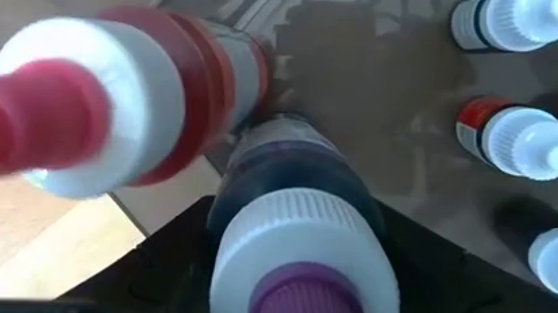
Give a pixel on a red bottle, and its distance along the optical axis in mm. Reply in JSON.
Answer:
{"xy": [87, 115], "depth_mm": 51}

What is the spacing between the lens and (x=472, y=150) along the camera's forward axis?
14.3 centimetres

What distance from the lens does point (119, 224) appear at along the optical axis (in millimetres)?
173

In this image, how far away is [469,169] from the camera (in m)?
0.156

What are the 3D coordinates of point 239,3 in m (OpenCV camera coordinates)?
(-0.014, -0.053, 0.149)

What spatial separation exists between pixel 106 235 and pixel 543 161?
0.152 m

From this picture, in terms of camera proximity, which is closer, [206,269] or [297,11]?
[206,269]

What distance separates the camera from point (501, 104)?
13.2 centimetres

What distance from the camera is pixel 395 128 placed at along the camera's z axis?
0.155 meters

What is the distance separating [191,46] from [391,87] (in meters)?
0.096

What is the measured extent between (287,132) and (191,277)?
5.3 centimetres

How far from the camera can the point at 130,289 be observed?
5.9 centimetres

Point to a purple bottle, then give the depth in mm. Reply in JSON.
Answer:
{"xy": [293, 251], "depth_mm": 66}

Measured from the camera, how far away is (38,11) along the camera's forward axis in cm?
15.3

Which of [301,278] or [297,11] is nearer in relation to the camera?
[301,278]

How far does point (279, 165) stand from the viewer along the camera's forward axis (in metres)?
0.088

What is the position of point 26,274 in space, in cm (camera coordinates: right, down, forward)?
(-11.1, 5.2, 18.3)

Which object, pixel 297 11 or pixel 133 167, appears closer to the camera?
pixel 133 167

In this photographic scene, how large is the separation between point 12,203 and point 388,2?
0.167 metres
